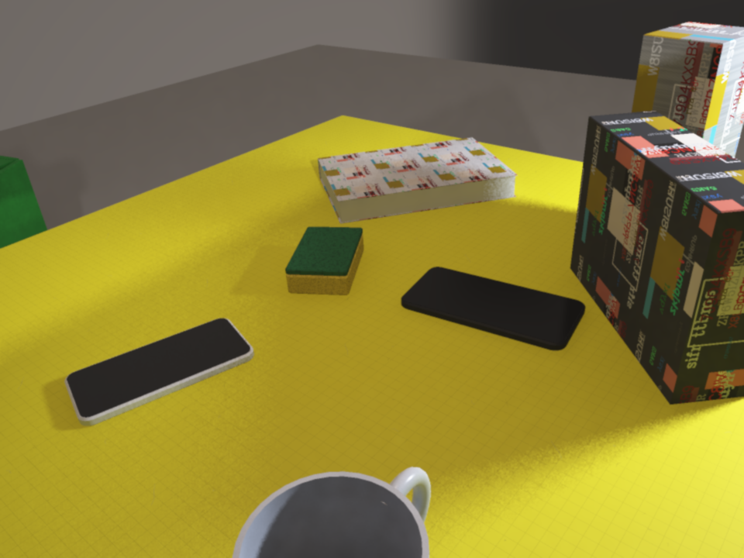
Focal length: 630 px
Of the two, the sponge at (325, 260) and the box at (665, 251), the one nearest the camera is the box.
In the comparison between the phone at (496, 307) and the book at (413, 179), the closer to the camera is the phone.
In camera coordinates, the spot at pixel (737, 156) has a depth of 128.7 in.
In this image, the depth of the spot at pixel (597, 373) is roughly 19.5 in.
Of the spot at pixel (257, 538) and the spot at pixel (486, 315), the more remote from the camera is the spot at pixel (486, 315).
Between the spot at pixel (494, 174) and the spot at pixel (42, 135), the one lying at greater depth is the spot at pixel (42, 135).
